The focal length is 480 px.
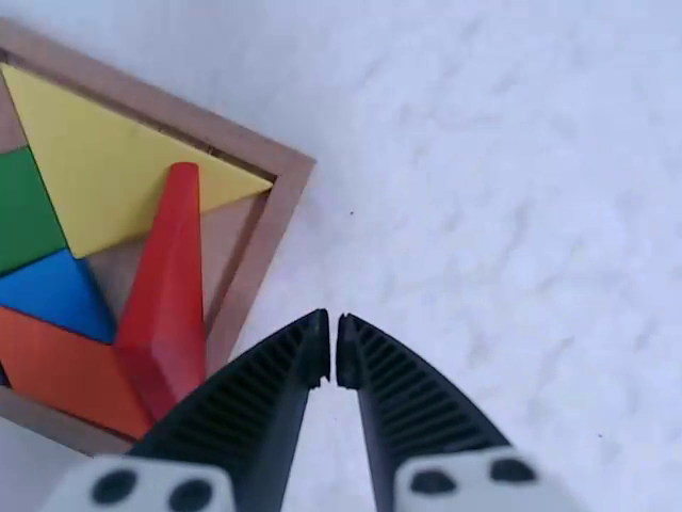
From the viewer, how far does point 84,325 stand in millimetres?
151

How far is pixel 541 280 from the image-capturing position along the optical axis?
6.41 inches

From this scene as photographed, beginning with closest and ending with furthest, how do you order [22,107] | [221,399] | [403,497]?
[403,497]
[221,399]
[22,107]

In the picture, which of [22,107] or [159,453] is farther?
[22,107]

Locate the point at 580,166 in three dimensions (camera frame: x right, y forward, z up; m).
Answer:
(0.077, 0.163, 0.030)

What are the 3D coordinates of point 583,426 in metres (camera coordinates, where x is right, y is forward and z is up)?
(0.078, 0.164, -0.057)

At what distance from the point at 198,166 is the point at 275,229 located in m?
0.031

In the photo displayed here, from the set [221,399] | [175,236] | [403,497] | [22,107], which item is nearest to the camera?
[403,497]

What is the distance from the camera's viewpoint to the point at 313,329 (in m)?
0.122

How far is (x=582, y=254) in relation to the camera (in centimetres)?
16.3

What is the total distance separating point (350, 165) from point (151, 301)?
78 mm

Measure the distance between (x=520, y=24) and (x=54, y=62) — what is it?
153 mm

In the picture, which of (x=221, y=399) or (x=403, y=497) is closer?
(x=403, y=497)

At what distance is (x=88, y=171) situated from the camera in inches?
6.01

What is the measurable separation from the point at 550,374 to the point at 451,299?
4.2cm

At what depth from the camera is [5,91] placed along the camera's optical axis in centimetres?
15.4

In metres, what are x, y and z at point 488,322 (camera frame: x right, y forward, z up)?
(0.046, 0.163, -0.022)

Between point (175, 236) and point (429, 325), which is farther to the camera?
point (429, 325)

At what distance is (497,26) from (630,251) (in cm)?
8.8

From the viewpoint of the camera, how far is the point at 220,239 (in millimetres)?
157

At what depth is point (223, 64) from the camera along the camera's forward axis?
16.0cm

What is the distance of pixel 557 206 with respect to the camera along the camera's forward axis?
163 mm

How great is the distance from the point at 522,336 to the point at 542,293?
16 millimetres
